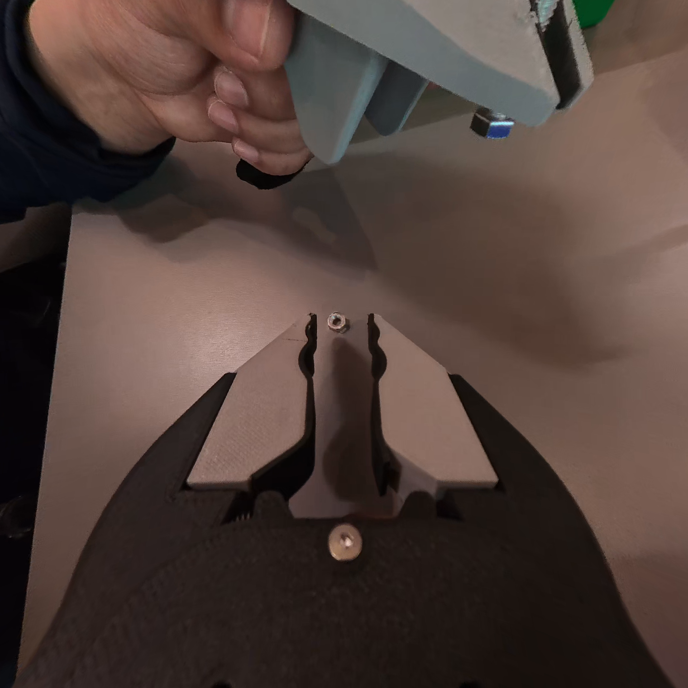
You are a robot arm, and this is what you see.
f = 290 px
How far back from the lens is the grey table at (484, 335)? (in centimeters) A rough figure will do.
About 16 centimetres.
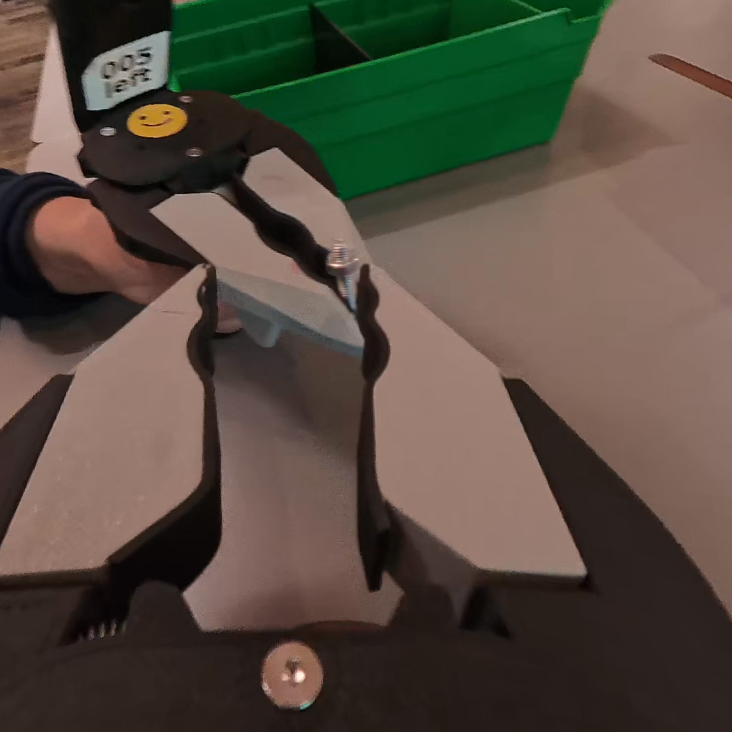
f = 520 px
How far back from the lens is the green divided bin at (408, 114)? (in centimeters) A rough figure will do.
About 34 centimetres.
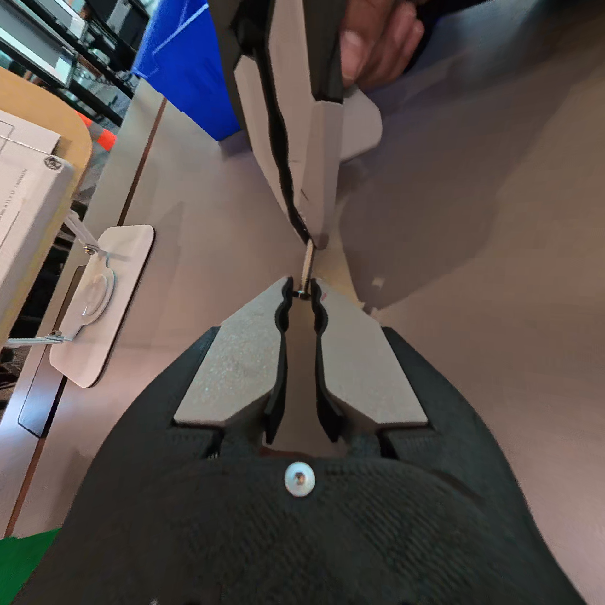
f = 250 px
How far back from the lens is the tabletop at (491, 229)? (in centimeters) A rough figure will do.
About 15 centimetres.
